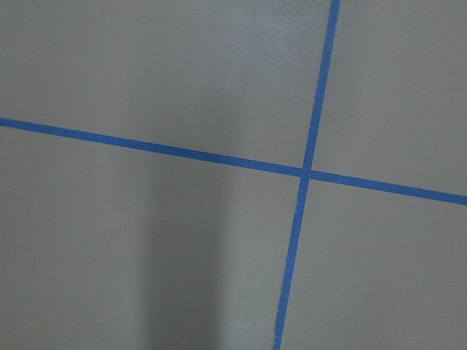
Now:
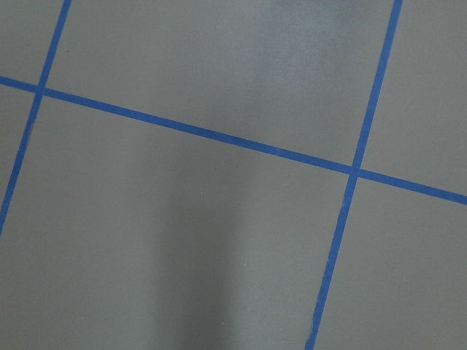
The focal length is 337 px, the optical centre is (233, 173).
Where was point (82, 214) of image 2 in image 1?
[30, 241]
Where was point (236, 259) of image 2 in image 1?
[191, 274]
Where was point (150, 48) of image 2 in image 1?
[84, 62]
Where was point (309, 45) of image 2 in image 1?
[249, 45]
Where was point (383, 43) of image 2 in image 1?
[325, 37]
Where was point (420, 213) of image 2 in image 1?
[376, 210]
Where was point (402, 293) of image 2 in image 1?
[363, 294]
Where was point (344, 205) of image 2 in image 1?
[297, 209]
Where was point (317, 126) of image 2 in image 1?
[263, 130]
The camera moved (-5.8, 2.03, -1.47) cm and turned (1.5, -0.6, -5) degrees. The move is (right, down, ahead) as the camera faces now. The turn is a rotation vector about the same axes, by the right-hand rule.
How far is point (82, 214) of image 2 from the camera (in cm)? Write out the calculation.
Match in image 1: (30, 241)
Lens distortion: small
With the camera's turn undone = (30, 241) rotated by (-1.5, 0.6, 5) degrees = (28, 232)
Parallax in x = 28 − 82 = -54 px
Pixels from centre = 28 − 233 = -205 px
Depth = (focal length × move right − pixels from centre × move ahead) / parallax = (337 × (-5.8) − (-205) × (-1.47)) / (-54) = (-1954.6 − 301.35) / (-54) = -2255.95 / (-54) = 41.8 cm
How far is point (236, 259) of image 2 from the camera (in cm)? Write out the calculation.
Match in image 1: (191, 274)
Lens distortion: small
With the camera's turn undone = (191, 274) rotated by (-1.5, 0.6, 5) degrees = (185, 280)
Parallax in x = 185 − 236 = -51 px
Pixels from centre = 185 − 233 = -48 px
Depth = (focal length × move right − pixels from centre × move ahead) / parallax = (337 × (-5.8) − (-48) × (-1.47)) / (-51) = (-1954.6 − 70.56) / (-51) = -2025.16 / (-51) = 39.7 cm
